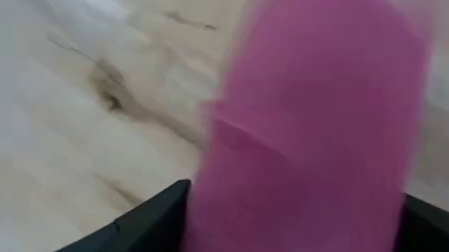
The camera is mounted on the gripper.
In the gripper frame, the vertical correction needed to align with the bandage @ (304, 141) is 2.3 cm up.
Seen from the wrist camera, the bandage @ (304, 141) is offset from the fingertips by 0.4 cm right.
